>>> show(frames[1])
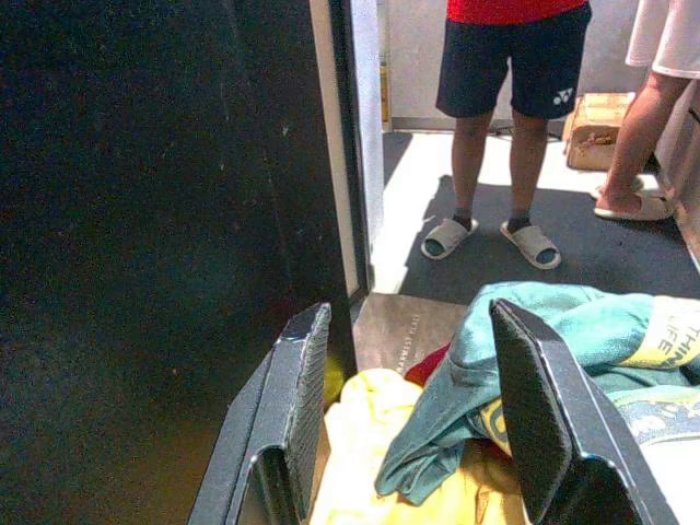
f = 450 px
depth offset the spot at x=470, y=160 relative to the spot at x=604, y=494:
128.4 centimeters
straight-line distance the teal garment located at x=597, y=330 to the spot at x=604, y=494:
22.7 centimeters
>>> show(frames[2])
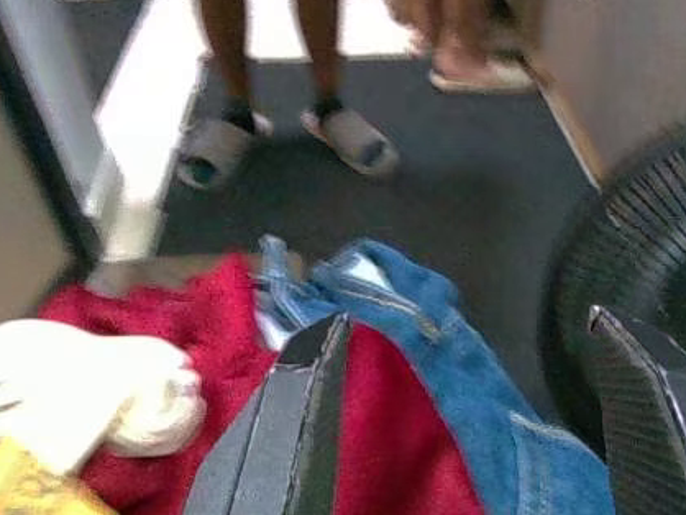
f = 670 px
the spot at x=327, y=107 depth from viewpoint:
137.6 centimeters
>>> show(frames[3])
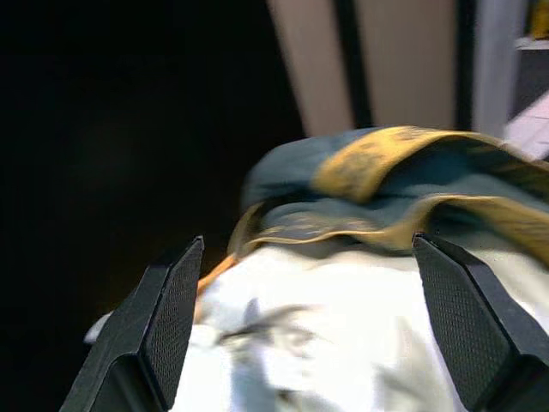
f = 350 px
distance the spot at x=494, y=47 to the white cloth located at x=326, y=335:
104.9 centimeters
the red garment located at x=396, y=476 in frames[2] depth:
20.5 centimeters
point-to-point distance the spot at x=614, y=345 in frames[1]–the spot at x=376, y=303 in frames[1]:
104.3 centimeters
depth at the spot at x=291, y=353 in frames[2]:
9.4 centimeters
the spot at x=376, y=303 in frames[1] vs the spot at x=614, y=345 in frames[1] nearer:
the spot at x=614, y=345 in frames[1]
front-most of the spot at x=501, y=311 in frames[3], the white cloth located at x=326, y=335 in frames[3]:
the spot at x=501, y=311 in frames[3]
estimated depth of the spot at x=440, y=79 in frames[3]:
88.0 centimeters
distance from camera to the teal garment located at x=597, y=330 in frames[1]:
26.6 centimeters
